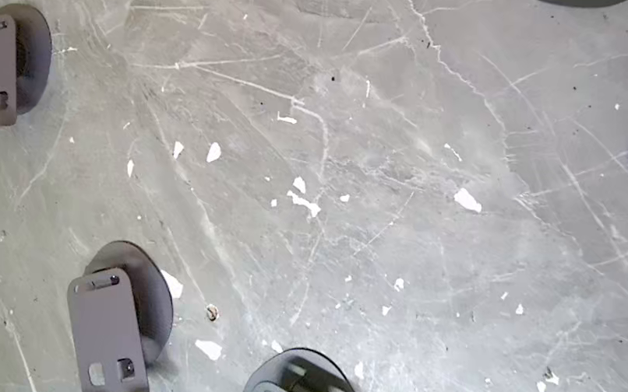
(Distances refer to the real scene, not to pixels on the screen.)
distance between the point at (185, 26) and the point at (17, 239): 0.217 m
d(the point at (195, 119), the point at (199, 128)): 0.007 m
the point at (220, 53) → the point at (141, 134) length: 0.082 m
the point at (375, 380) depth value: 0.313 m
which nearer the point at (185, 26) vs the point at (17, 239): the point at (185, 26)
